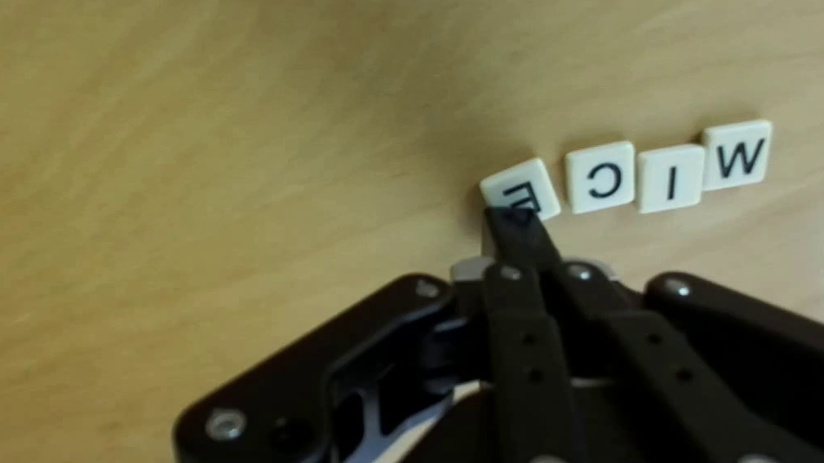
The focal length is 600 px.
The estimated width of the lettered tile at (600, 167) is 0.019 m.
